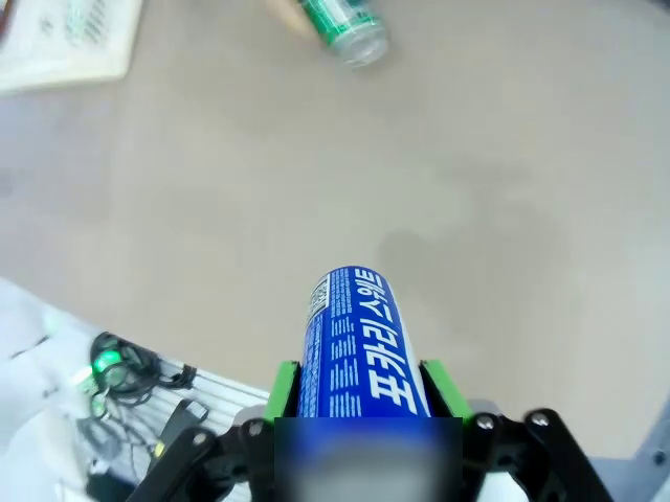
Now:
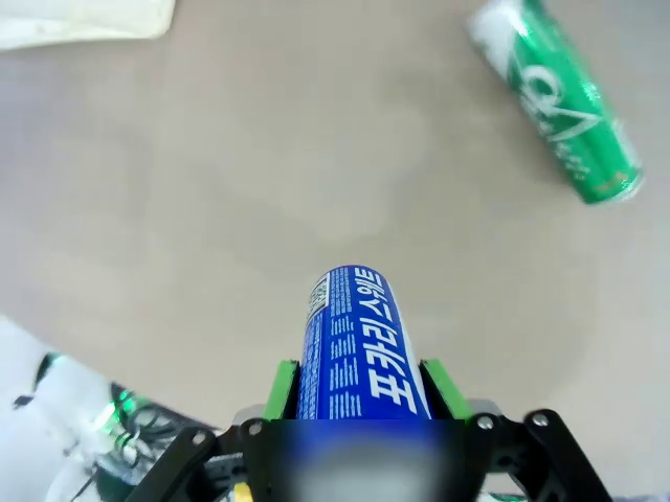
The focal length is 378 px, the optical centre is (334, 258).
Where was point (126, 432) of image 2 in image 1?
[97, 390]
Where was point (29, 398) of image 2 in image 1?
[22, 352]
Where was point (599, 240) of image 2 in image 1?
[398, 155]
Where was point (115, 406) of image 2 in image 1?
[92, 369]
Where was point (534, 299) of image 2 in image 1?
[354, 207]
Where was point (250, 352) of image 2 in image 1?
[171, 273]
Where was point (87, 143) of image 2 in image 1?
[81, 140]
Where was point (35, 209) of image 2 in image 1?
[44, 190]
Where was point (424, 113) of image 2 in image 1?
[259, 93]
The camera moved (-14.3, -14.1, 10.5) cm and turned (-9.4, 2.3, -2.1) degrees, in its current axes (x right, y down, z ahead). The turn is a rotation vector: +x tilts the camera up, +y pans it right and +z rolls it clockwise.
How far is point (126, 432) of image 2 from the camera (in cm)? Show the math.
Match in image 1: (97, 390)
Lens distortion: too large to triangulate
Depth ≈ 48.5 cm
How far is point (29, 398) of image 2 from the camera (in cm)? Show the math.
Match in image 1: (22, 352)
Lens distortion: too large to triangulate
Depth ≈ 40.0 cm
